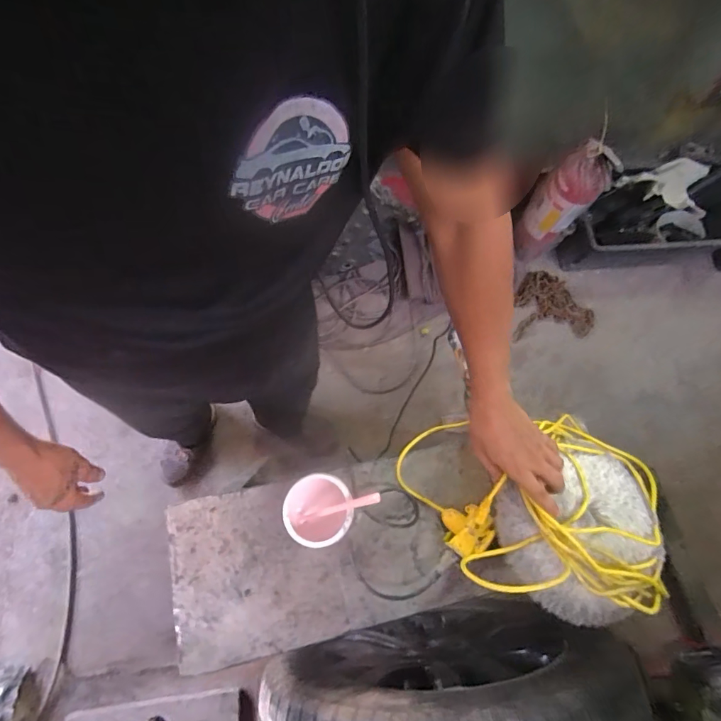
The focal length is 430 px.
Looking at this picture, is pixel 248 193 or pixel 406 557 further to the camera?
pixel 406 557

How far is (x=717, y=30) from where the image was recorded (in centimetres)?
114.3

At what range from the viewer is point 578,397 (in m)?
1.556

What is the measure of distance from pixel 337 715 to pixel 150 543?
2.746ft

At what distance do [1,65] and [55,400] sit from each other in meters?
1.225

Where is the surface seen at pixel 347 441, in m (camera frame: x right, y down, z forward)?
(-0.040, 0.246, 1.313)

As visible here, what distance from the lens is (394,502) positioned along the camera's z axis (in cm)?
73.1

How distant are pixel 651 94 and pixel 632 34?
0.200 metres

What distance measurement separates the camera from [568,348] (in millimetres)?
1571

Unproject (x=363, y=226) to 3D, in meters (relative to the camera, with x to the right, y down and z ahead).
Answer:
(0.011, -0.451, 1.447)

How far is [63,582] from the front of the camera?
1182mm

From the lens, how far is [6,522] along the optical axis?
122.3 cm

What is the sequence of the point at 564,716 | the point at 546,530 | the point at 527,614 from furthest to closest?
the point at 527,614 → the point at 564,716 → the point at 546,530

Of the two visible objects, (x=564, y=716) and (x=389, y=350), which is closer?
(x=564, y=716)

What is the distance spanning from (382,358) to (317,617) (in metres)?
0.889

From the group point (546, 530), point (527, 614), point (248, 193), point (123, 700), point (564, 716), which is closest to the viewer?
point (248, 193)

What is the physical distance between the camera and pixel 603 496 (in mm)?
612

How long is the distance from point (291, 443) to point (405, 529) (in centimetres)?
63.6

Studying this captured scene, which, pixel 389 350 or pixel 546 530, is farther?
pixel 389 350

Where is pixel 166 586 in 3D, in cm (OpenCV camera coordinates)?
(-55.6, 64.7, 122.9)

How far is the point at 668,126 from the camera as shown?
4.332ft

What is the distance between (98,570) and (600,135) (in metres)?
2.067

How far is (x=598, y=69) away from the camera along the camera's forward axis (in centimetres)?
143.7
